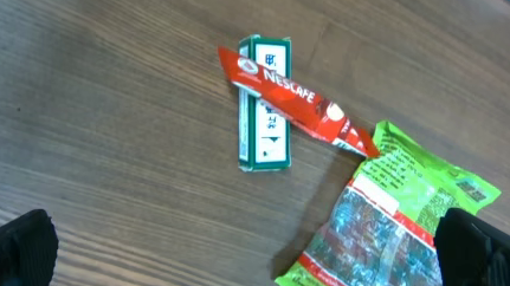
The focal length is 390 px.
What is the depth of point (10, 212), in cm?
24.4
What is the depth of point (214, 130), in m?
0.29
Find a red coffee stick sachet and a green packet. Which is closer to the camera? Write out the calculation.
Red coffee stick sachet: pixel (307, 109), depth ≈ 28.2 cm
Green packet: pixel (430, 186), depth ≈ 32.1 cm
Compare the depths: 28.2 < 32.1
Answer: red coffee stick sachet
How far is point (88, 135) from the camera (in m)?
0.26
